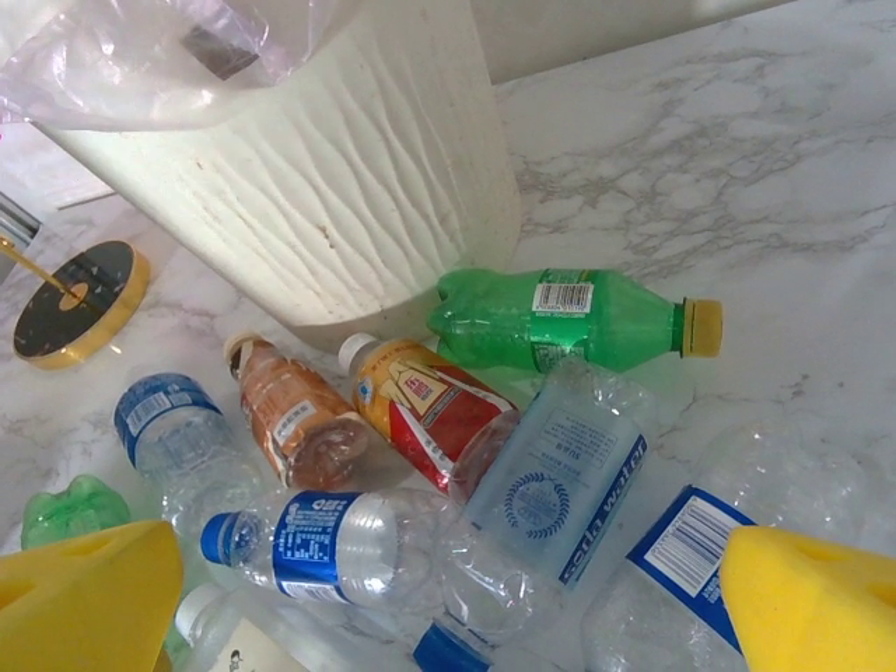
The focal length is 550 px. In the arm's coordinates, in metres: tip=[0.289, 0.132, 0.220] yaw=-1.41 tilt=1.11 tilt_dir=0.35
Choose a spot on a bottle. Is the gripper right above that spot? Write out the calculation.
Bottle: pixel (524, 321)
Going straight down, the gripper lands at: (599, 664)
Gap right in the image ~ -0.013 m
Gap up in the image ~ 0.161 m
Image right, in the arm's axes = (cos(yaw), sin(yaw)) = (cos(-1.41), sin(-1.41)) = (0.160, -0.987)
Image up, in the arm's axes = (-sin(yaw), cos(yaw)) = (0.987, 0.160)
Move = gap right * image right + gap up * image up = -0.013 * (0.160, -0.987) + 0.161 * (0.987, 0.160) = (0.157, 0.039) m
Target = tip + move = (0.289, 0.132) + (0.157, 0.039) = (0.446, 0.171) m
Distance to move = sqrt(0.157**2 + 0.039**2) = 0.162 m
Lined up (within 0.02 m)? 0.162 >= 0.02, so no
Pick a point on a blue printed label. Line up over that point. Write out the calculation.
Blue printed label: pixel (305, 573)
Going straight down, the gripper lands at: (599, 664)
Gap right in the image ~ -0.135 m
Gap up in the image ~ 0.043 m
Image right, in the arm's axes = (cos(yaw), sin(yaw)) = (cos(-1.41), sin(-1.41)) = (0.160, -0.987)
Image up, in the arm's axes = (-sin(yaw), cos(yaw)) = (0.987, 0.160)
Move = gap right * image right + gap up * image up = -0.135 * (0.160, -0.987) + 0.043 * (0.987, 0.160) = (0.021, 0.140) m
Target = tip + move = (0.289, 0.132) + (0.021, 0.140) = (0.310, 0.272) m
Distance to move = sqrt(0.021**2 + 0.140**2) = 0.142 m
Already lined up (within 0.02 m)? 0.142 >= 0.02, so no
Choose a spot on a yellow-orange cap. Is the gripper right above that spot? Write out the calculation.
Yellow-orange cap: pixel (702, 314)
Going straight down, the gripper lands at: (599, 664)
Gap right in the image ~ 0.075 m
Gap up in the image ~ 0.151 m
Image right, in the arm's axes = (cos(yaw), sin(yaw)) = (cos(-1.41), sin(-1.41)) = (0.160, -0.987)
Image up, in the arm's axes = (-sin(yaw), cos(yaw)) = (0.987, 0.160)
Move = gap right * image right + gap up * image up = 0.075 * (0.160, -0.987) + 0.151 * (0.987, 0.160) = (0.161, -0.050) m
Target = tip + move = (0.289, 0.132) + (0.161, -0.050) = (0.450, 0.082) m
Distance to move = sqrt(0.161**2 + (-0.050)**2) = 0.169 m
Lined up (within 0.02 m)? 0.169 >= 0.02, so no
